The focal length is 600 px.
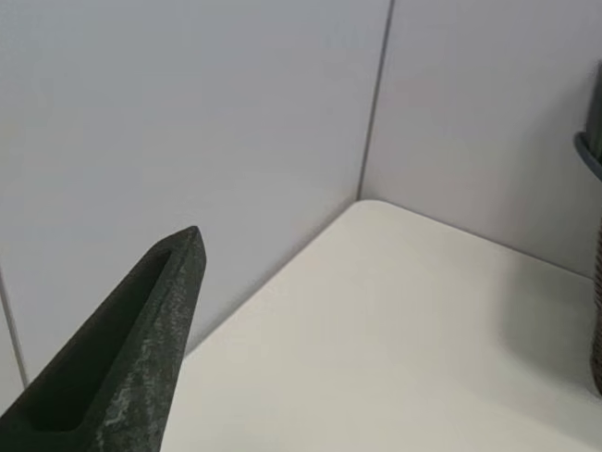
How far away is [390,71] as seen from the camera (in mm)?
567

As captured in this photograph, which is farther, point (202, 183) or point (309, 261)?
point (309, 261)

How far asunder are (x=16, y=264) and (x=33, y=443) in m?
0.223

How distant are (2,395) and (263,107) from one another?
0.230 metres

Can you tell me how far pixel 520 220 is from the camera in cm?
55.9

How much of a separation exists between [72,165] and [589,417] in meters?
0.364

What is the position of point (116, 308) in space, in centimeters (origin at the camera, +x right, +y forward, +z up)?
(-2.9, 9.8, -1.3)

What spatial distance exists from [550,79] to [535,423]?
28.6 centimetres

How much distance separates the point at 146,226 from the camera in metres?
0.348

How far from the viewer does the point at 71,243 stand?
11.89 inches

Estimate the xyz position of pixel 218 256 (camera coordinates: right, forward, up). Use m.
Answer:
(-0.056, 0.428, -0.022)

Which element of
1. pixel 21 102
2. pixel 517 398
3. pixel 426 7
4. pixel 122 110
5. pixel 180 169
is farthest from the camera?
pixel 426 7

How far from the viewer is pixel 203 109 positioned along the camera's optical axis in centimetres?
35.8

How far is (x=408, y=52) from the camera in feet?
1.805

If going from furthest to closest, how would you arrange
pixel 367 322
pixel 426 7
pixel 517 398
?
pixel 426 7, pixel 367 322, pixel 517 398

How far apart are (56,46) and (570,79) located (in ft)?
1.301

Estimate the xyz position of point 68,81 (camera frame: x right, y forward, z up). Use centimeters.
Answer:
(-9.7, 27.0, 6.0)

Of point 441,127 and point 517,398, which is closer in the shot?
point 517,398

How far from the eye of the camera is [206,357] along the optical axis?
1.382 ft

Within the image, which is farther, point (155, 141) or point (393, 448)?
point (393, 448)

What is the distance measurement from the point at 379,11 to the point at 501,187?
195 millimetres

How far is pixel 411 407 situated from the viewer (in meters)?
0.394

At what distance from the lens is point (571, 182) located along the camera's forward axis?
1.699 feet
